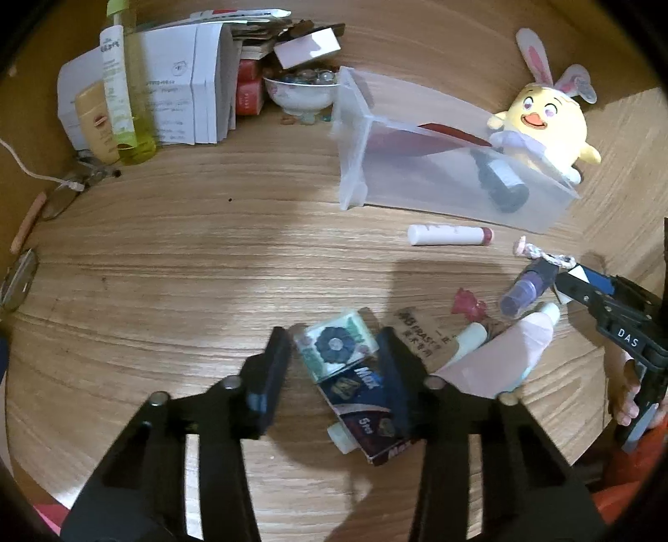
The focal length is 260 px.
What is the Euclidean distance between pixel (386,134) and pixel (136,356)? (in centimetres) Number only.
20
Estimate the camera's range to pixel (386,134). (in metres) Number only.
0.14
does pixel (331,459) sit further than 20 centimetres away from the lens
no
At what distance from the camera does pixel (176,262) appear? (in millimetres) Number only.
142
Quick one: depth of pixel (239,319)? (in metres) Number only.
0.13
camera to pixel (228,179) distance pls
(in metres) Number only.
0.19
